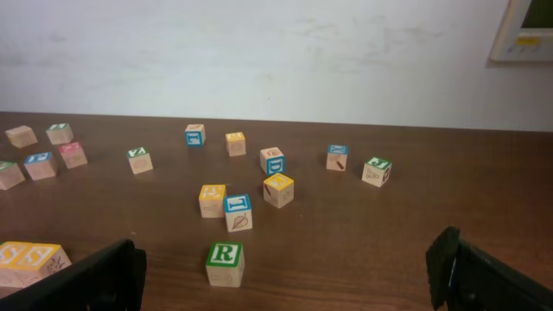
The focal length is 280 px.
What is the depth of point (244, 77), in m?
0.589
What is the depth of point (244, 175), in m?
0.442
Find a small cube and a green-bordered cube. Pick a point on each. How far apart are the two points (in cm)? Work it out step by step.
Small cube: at (225, 263), depth ≈ 26.0 cm
Green-bordered cube: at (136, 155), depth ≈ 44.2 cm
Gap across the image ≈ 19.9 cm
Depth gap = 44.2 - 26.0 = 18.2 cm
Total distance = √(gap across the image² + depth gap²) = √(19.9² + 18.2²) = 27.0 cm
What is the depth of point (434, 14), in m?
0.494
